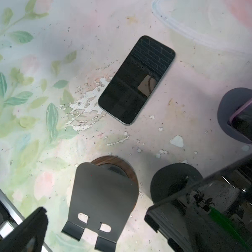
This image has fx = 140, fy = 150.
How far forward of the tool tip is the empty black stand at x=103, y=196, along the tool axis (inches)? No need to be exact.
2
